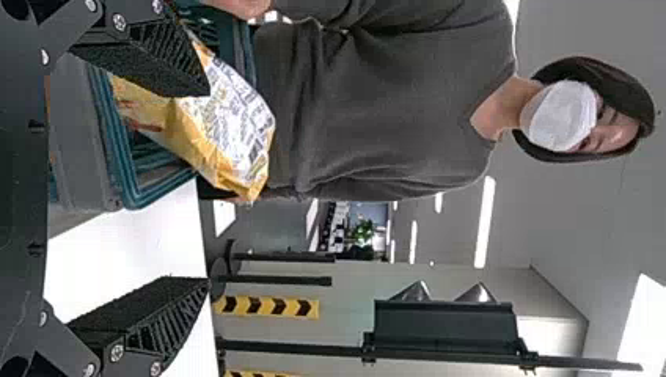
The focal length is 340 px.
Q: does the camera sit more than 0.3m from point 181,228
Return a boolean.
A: True
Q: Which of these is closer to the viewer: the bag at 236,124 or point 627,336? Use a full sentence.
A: Between the bag at 236,124 and point 627,336, the one more in the foreground is the bag at 236,124.
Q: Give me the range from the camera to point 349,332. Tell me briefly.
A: In this image, the depth of point 349,332 is roughly 2.54m.
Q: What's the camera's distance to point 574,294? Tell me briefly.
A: The camera depth at point 574,294 is 2.53m.
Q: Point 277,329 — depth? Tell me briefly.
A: Point 277,329 is at a depth of 2.60m.
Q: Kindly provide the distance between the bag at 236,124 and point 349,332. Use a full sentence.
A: Measured in 3D, the distance from the bag at 236,124 to point 349,332 is 2.50m.
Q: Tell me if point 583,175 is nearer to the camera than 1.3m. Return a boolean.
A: False
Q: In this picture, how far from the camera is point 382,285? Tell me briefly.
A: Point 382,285 appears at a camera distance of 2.86m.
